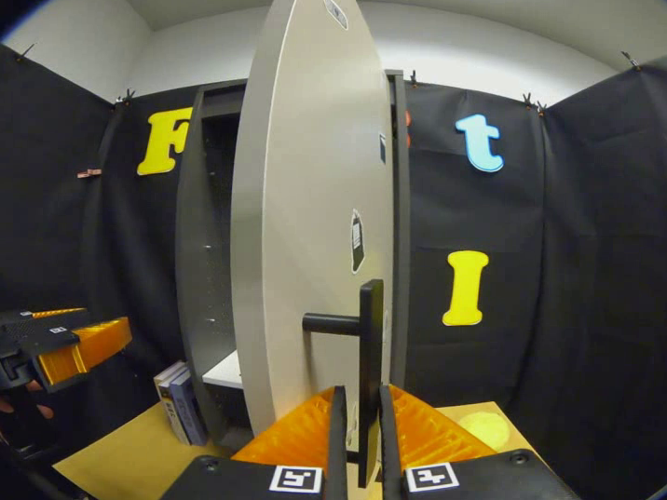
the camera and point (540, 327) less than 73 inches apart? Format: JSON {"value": true}
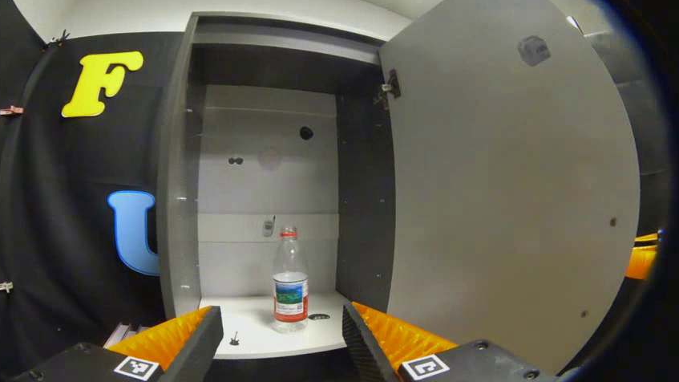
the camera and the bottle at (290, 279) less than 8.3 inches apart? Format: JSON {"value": false}
